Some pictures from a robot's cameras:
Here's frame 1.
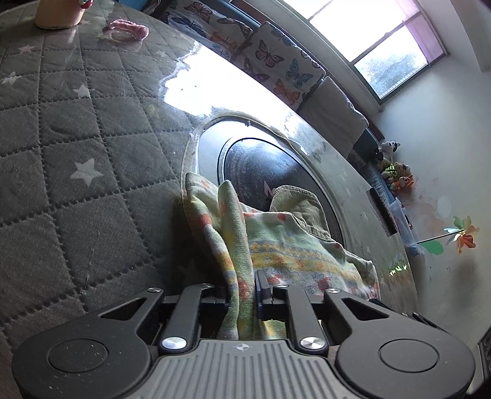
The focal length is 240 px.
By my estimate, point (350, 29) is 1.96 meters from the camera.
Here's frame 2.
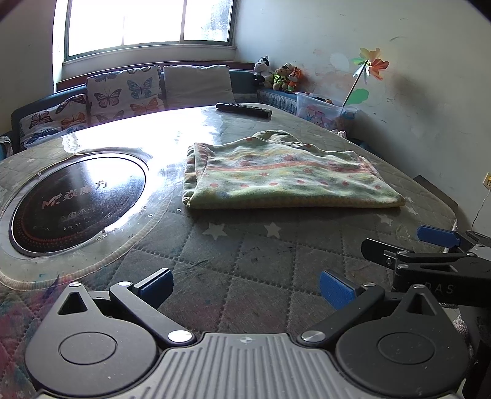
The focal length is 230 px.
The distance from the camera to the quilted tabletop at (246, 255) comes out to 0.21 meters.
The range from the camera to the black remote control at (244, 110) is 0.61 meters.
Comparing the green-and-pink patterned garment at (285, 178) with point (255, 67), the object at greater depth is point (255, 67).
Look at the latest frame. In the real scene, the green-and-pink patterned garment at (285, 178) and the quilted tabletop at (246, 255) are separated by 0.12 meters, point to point.
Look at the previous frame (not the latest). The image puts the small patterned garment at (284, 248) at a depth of 0.21 meters.
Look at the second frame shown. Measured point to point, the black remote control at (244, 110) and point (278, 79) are 1.63 meters apart.
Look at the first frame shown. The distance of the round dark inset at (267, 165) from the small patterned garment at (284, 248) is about 0.14 meters.
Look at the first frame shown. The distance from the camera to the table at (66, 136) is 0.14 meters.
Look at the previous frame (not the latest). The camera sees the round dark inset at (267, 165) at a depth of 0.32 meters.
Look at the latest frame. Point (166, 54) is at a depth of 1.97 meters.
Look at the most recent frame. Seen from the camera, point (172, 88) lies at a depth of 1.57 meters.
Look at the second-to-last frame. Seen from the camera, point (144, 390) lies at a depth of 0.04 meters.
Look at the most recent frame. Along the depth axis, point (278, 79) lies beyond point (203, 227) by 1.63 meters.
